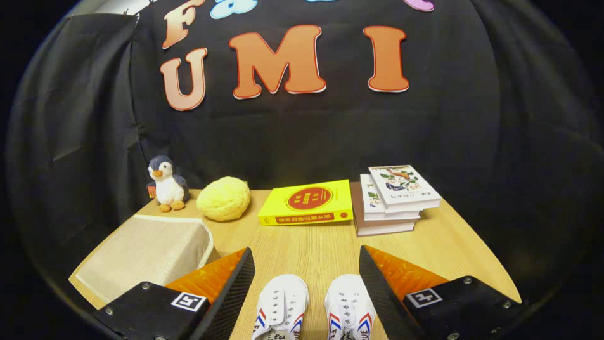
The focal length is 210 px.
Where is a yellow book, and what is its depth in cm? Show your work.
Location: (307, 203)
Edge pixels: (262, 207), (351, 199)
Apparent size = sqrt((351 - 262)^2 + (207 - 199)^2) = 89 px
True size: about 26.2 cm
Depth = focal length * true size / apparent size = 210 * 26.2 / 89 = 61.8 cm
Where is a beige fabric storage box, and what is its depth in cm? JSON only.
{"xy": [149, 259], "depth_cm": 21.8}
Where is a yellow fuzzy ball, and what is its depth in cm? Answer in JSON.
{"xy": [223, 198], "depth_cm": 56.5}
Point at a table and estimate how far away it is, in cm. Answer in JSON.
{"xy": [310, 252], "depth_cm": 45.2}
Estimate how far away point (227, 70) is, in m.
0.728
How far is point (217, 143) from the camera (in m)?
0.865
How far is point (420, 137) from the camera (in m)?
0.746
